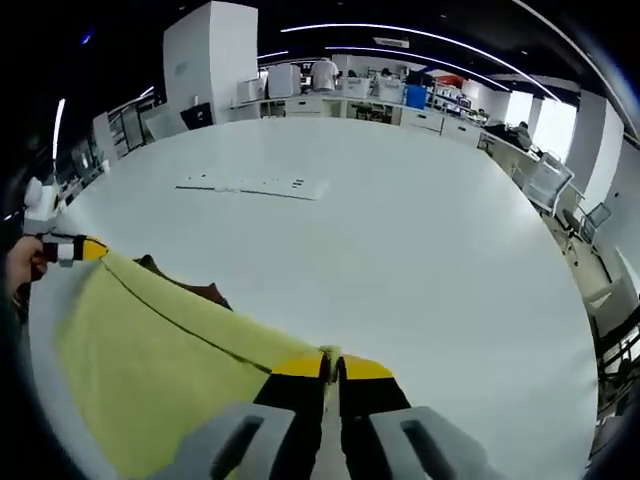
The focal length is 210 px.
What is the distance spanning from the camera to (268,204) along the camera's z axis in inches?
9.85

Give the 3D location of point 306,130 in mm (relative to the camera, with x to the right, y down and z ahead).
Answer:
(-67, -364, 527)

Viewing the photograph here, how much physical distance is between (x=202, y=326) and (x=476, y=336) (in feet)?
0.699

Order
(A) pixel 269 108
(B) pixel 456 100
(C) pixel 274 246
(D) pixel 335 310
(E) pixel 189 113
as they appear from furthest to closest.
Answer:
(B) pixel 456 100 > (A) pixel 269 108 > (E) pixel 189 113 > (C) pixel 274 246 > (D) pixel 335 310

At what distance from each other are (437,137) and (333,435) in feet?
2.651

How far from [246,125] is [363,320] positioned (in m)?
0.829

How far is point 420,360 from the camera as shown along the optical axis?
0.123 meters

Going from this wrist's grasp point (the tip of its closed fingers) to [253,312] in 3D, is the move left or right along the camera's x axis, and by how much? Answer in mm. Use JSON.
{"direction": "left", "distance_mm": 69}

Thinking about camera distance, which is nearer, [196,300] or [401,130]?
[196,300]

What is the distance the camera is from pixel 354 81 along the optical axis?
1444 millimetres

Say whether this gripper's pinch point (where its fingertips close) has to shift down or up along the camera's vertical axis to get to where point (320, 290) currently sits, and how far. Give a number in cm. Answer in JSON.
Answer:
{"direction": "up", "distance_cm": 2.8}

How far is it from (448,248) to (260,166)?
1.067 feet

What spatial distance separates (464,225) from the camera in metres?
0.230

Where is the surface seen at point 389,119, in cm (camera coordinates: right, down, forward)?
(122.1, -280.2, 351.5)

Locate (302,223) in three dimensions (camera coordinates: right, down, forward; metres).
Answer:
(-0.029, -0.035, 0.223)

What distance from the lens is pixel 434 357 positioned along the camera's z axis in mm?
124

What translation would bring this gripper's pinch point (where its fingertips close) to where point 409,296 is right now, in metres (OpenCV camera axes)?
(0.054, -0.023, 0.033)

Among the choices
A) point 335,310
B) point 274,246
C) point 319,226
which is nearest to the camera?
point 335,310

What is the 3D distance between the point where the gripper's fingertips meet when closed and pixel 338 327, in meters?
0.017

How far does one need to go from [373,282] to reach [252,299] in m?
0.099

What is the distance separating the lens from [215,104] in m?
1.701

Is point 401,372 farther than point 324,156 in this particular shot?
No

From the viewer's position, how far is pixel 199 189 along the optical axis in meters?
0.292

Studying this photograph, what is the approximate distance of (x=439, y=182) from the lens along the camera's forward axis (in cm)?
31.3

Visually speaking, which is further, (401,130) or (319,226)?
(401,130)

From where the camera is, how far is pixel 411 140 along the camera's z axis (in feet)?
1.629

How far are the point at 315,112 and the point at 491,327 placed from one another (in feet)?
7.148
